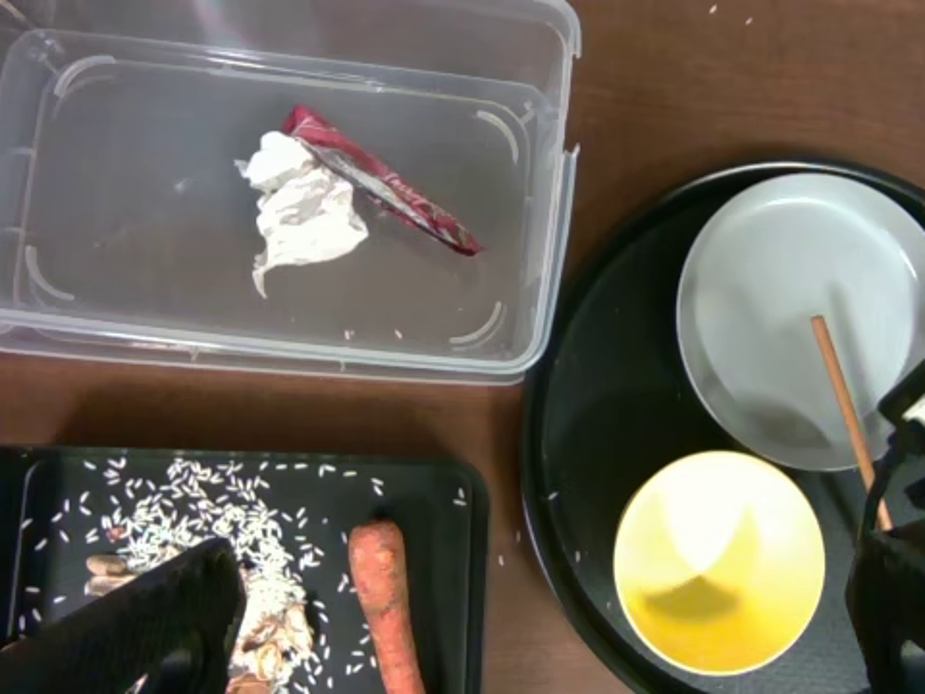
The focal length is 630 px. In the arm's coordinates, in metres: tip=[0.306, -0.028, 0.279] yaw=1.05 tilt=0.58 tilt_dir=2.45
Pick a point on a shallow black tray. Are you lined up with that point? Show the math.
Shallow black tray: pixel (16, 482)
Spot straight below the gripper: (495, 458)
Error right in the image ~ -0.260 m
Error up in the image ~ -0.014 m
Image right, in the arm's axes = (cos(yaw), sin(yaw)) = (cos(1.05), sin(1.05)) = (0.498, 0.867)
Image up, in the arm's axes = (-sin(yaw), cos(yaw)) = (-0.867, 0.498)
Move = error right * image right + error up * image up = -0.260 * (0.498, 0.867) + (-0.014) * (-0.867, 0.498) = (-0.117, -0.232) m
Target = tip + move = (0.306, -0.028) + (-0.117, -0.232) = (0.189, -0.260) m
Distance to move = sqrt((-0.117)**2 + (-0.232)**2) = 0.260 m
Lined up (within 0.02 m)? 0.260 >= 0.02, so no
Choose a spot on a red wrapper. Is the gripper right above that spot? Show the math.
Red wrapper: pixel (342, 155)
Spot straight below the gripper: (495, 458)
Error right in the image ~ -0.089 m
Error up in the image ~ 0.170 m
Image right, in the arm's axes = (cos(yaw), sin(yaw)) = (cos(1.05), sin(1.05)) = (0.498, 0.867)
Image up, in the arm's axes = (-sin(yaw), cos(yaw)) = (-0.867, 0.498)
Move = error right * image right + error up * image up = -0.089 * (0.498, 0.867) + 0.170 * (-0.867, 0.498) = (-0.192, 0.007) m
Target = tip + move = (0.306, -0.028) + (-0.192, 0.007) = (0.114, -0.021) m
Distance to move = sqrt((-0.192)**2 + 0.007**2) = 0.192 m
Lined up (within 0.02 m)? 0.192 >= 0.02, so no
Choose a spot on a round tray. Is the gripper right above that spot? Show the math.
Round tray: pixel (615, 417)
Spot straight below the gripper: (495, 458)
Error right in the image ~ 0.074 m
Error up in the image ~ 0.025 m
Image right, in the arm's axes = (cos(yaw), sin(yaw)) = (cos(1.05), sin(1.05)) = (0.498, 0.867)
Image up, in the arm's axes = (-sin(yaw), cos(yaw)) = (-0.867, 0.498)
Move = error right * image right + error up * image up = 0.074 * (0.498, 0.867) + 0.025 * (-0.867, 0.498) = (0.015, 0.077) m
Target = tip + move = (0.306, -0.028) + (0.015, 0.077) = (0.321, 0.049) m
Distance to move = sqrt(0.015**2 + 0.077**2) = 0.078 m
Lined up (within 0.02 m)? 0.078 >= 0.02, so no
